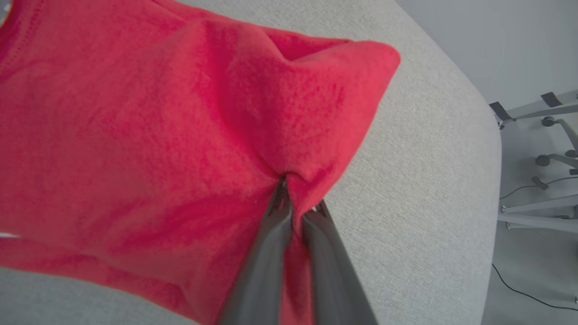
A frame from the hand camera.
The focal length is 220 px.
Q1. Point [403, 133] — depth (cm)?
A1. Around 22.9 cm.

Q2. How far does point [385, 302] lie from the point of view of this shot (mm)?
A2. Roughly 193 mm from the viewpoint.

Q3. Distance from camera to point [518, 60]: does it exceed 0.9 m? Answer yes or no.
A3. no

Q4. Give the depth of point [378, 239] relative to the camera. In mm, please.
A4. Its depth is about 196 mm.

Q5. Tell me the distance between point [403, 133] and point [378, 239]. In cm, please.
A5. 11.1 cm

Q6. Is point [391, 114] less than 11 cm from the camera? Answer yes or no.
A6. no

